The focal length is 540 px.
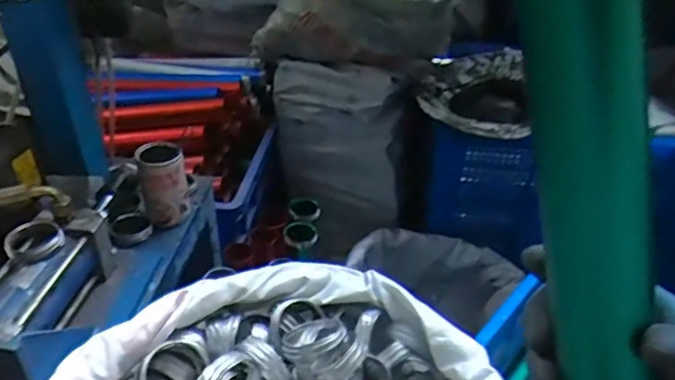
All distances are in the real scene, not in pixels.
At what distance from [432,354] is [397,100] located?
67.6cm

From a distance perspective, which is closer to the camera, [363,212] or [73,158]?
[73,158]

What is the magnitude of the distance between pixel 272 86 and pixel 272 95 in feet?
0.086

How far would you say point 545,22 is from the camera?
1.135 ft

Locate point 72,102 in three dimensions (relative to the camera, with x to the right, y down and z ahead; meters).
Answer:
(-0.347, -0.115, 0.708)

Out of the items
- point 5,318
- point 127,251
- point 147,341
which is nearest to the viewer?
point 147,341

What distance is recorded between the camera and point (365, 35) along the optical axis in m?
1.096

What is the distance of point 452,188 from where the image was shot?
1127mm

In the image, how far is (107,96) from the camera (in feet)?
3.090

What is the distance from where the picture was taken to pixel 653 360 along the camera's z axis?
0.263 m

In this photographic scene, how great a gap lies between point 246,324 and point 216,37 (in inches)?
41.94

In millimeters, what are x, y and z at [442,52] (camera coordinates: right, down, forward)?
(224, -295, 1160)

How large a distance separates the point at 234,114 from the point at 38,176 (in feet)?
1.531

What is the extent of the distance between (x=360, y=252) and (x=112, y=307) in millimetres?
564

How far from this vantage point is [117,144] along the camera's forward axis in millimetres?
971

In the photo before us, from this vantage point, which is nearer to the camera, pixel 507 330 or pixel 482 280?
pixel 507 330

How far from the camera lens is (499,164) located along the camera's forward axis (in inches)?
40.19

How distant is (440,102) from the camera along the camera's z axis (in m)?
1.060

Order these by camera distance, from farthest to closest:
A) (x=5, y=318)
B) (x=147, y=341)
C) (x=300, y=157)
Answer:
(x=300, y=157) > (x=5, y=318) > (x=147, y=341)

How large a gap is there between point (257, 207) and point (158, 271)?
15.81 inches

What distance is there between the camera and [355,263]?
112.6 centimetres

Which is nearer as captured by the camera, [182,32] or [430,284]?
[430,284]

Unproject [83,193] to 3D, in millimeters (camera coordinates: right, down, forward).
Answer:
(-362, 5, 773)
